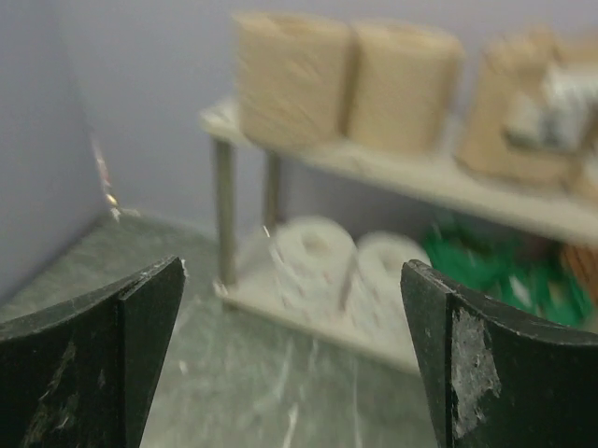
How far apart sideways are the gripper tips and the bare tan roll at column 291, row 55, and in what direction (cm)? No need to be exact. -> left: 1
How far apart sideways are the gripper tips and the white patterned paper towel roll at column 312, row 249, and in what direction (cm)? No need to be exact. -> right: 1
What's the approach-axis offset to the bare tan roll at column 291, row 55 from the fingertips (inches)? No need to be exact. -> 9
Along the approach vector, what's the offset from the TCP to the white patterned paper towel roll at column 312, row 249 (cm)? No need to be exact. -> 22
